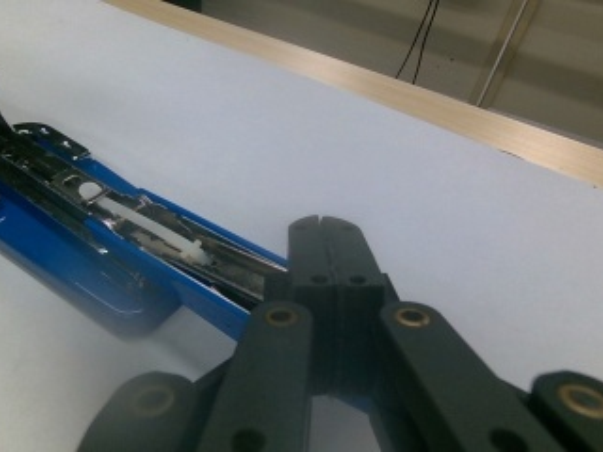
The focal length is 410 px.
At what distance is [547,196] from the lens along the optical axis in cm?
22.9

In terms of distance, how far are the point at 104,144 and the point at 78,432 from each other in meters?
0.152

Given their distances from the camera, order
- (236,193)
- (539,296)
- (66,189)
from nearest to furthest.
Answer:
1. (66,189)
2. (539,296)
3. (236,193)

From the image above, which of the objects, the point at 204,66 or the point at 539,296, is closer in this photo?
the point at 539,296

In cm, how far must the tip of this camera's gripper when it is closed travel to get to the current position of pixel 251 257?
2.1

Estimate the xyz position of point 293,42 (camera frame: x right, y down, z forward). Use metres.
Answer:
(-0.031, -0.651, 1.445)

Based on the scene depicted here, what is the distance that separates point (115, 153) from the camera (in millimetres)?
214

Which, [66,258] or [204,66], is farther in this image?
[204,66]

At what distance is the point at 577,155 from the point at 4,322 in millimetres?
368

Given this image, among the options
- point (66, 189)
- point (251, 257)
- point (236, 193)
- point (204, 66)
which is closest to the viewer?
point (251, 257)

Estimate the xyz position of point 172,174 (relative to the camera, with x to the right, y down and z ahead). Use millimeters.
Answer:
(-66, -27, 207)

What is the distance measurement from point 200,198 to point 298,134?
3.21 inches

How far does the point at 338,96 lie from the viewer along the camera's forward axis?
28.9cm

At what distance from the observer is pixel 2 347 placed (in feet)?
0.428

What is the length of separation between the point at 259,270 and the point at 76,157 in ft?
0.396

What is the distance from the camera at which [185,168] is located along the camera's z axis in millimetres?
211

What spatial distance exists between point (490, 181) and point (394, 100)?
0.141 meters

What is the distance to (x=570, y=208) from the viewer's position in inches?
8.85

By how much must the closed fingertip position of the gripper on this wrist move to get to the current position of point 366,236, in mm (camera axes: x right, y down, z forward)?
(26, -2, 78)

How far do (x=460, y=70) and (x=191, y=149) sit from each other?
4.166ft

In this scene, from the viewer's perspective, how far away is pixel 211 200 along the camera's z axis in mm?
196

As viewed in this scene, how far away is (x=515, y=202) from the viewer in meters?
0.222

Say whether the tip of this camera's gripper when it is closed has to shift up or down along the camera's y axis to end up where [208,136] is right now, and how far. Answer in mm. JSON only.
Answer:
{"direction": "up", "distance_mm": 58}

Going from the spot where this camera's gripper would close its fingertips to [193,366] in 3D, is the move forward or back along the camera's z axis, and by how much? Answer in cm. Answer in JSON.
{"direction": "forward", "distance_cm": 2.2}

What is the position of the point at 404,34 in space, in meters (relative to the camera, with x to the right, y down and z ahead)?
(0.316, -0.591, 1.273)

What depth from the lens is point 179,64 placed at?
299 millimetres
